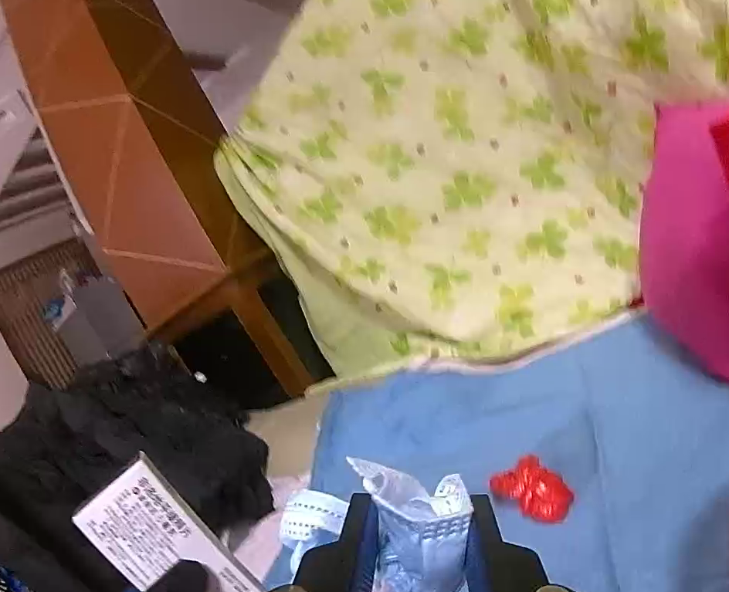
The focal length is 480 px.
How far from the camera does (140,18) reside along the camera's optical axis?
1.287 metres

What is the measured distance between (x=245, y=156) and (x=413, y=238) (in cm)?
55.5

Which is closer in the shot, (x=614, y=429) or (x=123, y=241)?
(x=614, y=429)

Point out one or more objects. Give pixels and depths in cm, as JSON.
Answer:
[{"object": "crumpled face mask", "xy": [418, 549], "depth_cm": 10.3}, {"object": "clover-print quilt", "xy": [484, 109], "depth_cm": 106.5}, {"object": "wooden beam", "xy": [98, 93], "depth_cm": 114.6}, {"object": "blue sheet", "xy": [639, 456], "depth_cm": 46.3}]

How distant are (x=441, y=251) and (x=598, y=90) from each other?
0.536 m

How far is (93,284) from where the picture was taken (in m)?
4.087

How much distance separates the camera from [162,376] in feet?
3.932

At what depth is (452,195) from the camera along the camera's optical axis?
1.139m

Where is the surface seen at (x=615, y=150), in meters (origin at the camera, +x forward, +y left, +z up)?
(0.858, -0.502, 0.325)

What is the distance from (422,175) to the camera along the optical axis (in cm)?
115.7

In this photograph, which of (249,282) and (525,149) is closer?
(525,149)

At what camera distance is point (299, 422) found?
1049 millimetres

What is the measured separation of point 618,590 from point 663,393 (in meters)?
0.316

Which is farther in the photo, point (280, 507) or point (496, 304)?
point (496, 304)

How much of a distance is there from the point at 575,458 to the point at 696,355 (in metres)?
0.257

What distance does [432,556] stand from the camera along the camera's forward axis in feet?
0.334

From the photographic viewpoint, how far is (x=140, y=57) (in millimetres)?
1222

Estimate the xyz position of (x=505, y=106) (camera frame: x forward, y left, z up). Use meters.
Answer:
(1.043, -0.320, 0.467)
